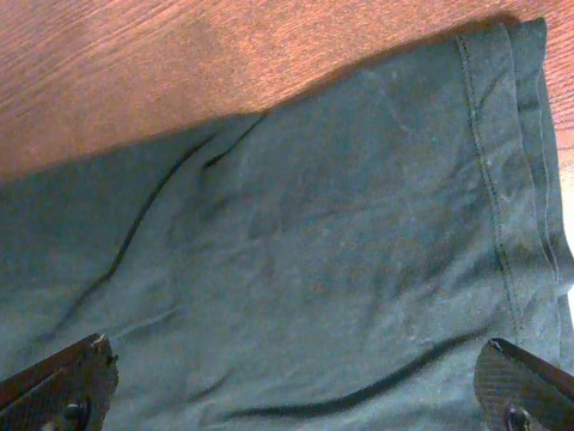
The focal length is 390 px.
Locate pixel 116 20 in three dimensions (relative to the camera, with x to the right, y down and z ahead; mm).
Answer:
(-111, -127, 253)

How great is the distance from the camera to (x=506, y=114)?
0.214 m

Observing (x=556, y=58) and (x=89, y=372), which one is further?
(x=556, y=58)

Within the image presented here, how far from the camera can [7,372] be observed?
0.300 m

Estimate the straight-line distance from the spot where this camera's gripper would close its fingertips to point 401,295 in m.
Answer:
0.156

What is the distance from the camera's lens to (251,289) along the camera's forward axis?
0.824 ft

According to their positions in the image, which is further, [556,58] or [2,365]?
[2,365]

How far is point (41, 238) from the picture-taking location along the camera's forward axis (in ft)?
0.908

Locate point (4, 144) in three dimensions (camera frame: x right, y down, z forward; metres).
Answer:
(-0.201, -0.051, 0.278)

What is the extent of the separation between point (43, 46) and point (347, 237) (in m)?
0.241

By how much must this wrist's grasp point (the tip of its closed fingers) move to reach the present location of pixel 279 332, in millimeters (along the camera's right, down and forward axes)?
(-7, 41, 155)

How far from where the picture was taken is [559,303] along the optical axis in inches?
8.56

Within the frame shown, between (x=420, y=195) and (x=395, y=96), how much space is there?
60 mm

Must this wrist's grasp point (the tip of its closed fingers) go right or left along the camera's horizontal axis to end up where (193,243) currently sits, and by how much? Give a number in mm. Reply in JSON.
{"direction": "left", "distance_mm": 63}

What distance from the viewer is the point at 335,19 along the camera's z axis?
8.97 inches

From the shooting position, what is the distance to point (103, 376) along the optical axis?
0.091m

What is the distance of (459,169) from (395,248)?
59mm

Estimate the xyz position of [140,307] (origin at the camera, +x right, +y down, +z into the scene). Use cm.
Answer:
(-10.0, 6.3, 26.7)

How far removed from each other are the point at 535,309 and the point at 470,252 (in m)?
0.049

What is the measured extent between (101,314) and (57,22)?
0.200 m

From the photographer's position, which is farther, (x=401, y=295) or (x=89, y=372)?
(x=401, y=295)

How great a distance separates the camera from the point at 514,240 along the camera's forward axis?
21.9 cm

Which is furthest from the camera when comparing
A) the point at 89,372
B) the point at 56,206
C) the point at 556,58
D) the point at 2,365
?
the point at 2,365

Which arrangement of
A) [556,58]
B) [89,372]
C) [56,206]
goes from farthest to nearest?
[56,206] > [556,58] > [89,372]

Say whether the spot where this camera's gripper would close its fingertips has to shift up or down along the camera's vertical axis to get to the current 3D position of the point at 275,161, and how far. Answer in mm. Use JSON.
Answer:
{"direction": "up", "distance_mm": 68}

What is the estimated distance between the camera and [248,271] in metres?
0.251

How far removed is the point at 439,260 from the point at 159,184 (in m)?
0.183
